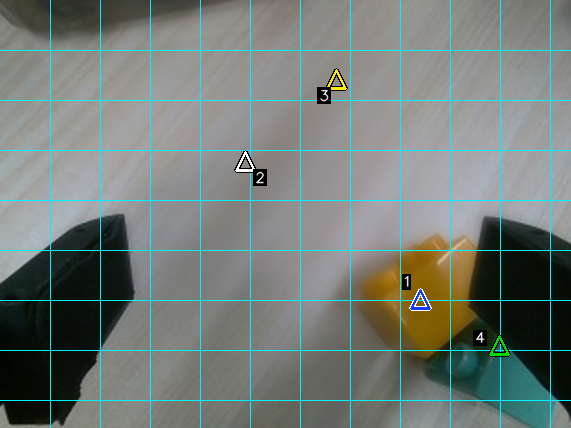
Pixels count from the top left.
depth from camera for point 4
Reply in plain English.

The depth of point 4 is 4.2 inches.

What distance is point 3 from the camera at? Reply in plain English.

The camera is separated from point 3 by 6.4 inches.

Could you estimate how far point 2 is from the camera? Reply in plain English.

From the lens, point 2 is about 6.0 inches away.

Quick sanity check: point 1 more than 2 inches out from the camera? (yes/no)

Yes

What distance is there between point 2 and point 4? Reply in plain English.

From point 2 to point 4 it is 4.0 inches.

